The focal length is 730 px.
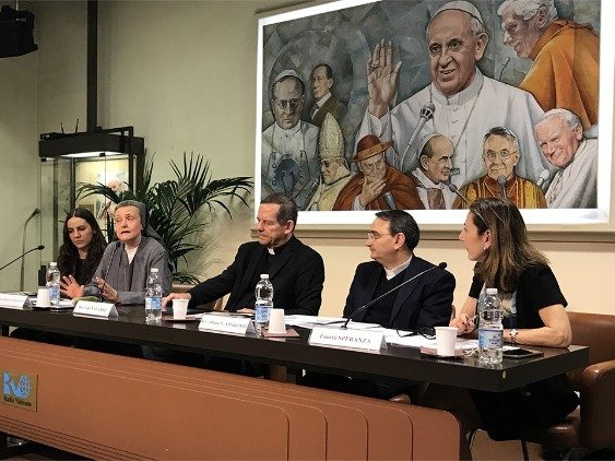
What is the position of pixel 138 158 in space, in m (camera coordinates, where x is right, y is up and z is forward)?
(-1.38, 0.58, 5.92)

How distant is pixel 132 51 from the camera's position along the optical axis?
20.0 ft

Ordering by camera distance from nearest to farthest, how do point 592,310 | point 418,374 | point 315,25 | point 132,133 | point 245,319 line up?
1. point 418,374
2. point 245,319
3. point 592,310
4. point 315,25
5. point 132,133

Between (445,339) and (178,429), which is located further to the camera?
(178,429)

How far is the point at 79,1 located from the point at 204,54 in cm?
170

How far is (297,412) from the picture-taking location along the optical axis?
7.33ft

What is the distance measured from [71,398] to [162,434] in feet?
1.85

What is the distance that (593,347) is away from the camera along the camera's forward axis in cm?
315

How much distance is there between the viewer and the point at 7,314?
3.31 metres

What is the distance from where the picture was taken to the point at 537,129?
12.8 feet

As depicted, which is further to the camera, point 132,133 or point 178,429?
point 132,133

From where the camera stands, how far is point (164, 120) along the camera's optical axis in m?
5.82

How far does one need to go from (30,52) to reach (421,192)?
378cm

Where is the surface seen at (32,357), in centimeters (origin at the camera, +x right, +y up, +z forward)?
(-120, -55, 314)

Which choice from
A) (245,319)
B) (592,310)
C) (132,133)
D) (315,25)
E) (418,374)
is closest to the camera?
(418,374)

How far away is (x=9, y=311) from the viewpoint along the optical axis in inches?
130

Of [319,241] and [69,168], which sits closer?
[319,241]

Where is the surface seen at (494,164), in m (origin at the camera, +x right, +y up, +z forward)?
(1.03, 0.36, 4.07)

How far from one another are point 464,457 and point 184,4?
453 cm

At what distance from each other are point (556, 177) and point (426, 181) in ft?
2.51

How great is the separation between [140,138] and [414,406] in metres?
4.33

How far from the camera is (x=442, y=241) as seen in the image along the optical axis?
14.2 feet

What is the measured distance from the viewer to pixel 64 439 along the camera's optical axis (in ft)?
9.77
